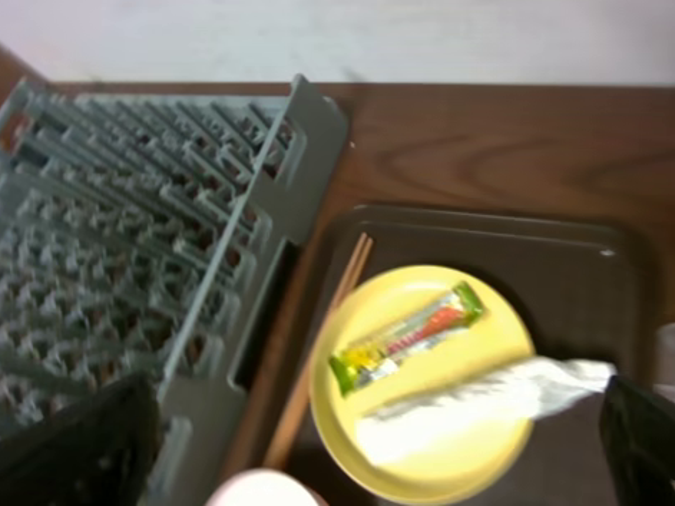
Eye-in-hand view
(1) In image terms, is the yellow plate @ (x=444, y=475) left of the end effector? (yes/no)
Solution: No
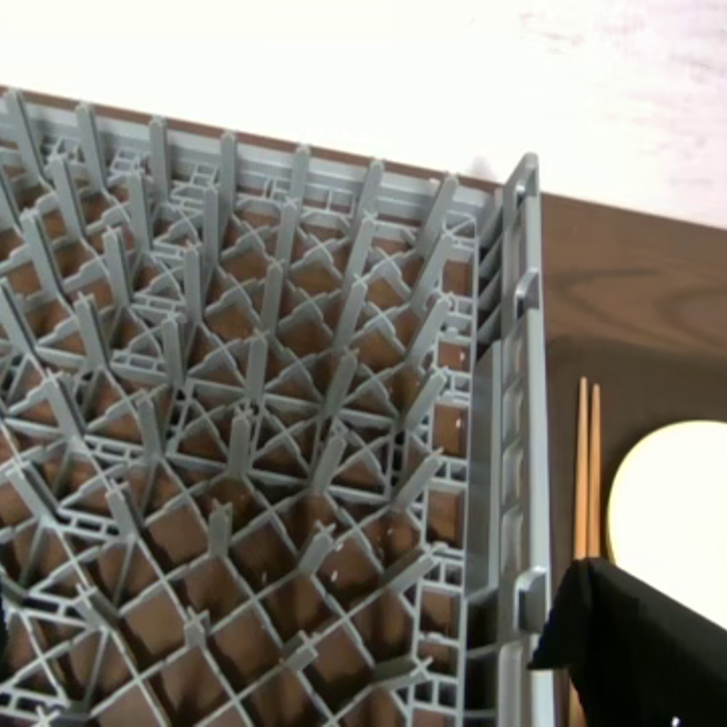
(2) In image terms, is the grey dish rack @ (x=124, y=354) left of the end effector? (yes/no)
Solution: Yes
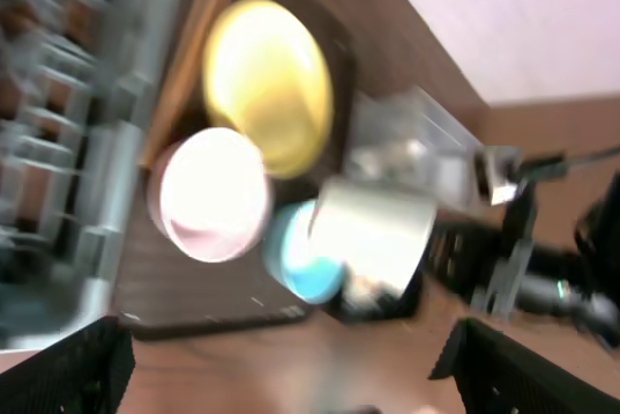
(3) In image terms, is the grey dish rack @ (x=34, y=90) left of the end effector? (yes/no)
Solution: Yes
